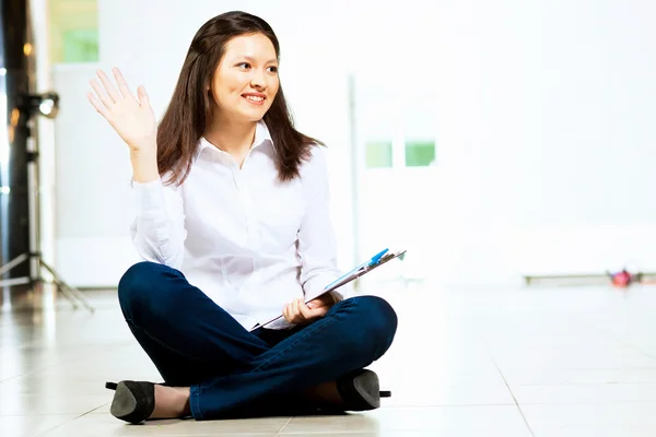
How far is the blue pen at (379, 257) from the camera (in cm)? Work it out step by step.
Edges: (368, 264), (389, 250)
Real size parallel to the image plane ≈ 4.5 cm
Apparent size = √((389 - 368)² + (264 - 250)²) = 25 px
Focal length ≈ 1440 px
Distance = focal length × real size / apparent size = 1440 × 4.5 / 25 = 259.2 cm
